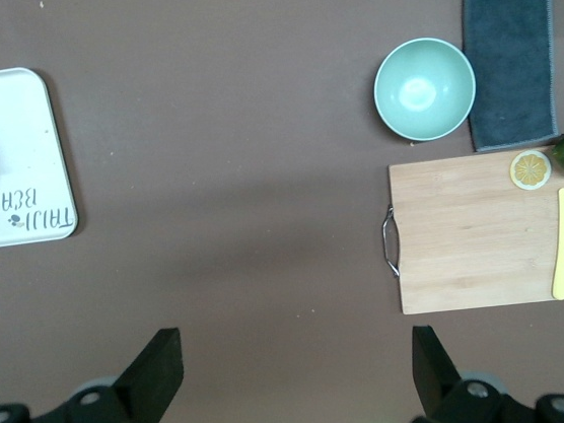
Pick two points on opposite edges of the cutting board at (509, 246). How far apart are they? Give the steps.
Actual span ≈ 23.6 cm
Endpoints: (500, 153), (515, 303)
Span in the image = √((515 - 500)² + (303 - 153)²) = 151 px
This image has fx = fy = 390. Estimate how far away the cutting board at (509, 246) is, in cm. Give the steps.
Depth = focal length · actual span / span in the image = 390 · 23.6 / 151 = 61.0 cm
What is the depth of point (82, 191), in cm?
61.2
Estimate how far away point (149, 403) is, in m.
0.121
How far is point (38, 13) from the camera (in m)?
0.574
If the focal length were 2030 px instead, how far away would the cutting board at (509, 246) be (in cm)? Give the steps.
Depth = focal length · actual span / span in the image = 2030 · 23.6 / 151 = 317.3 cm
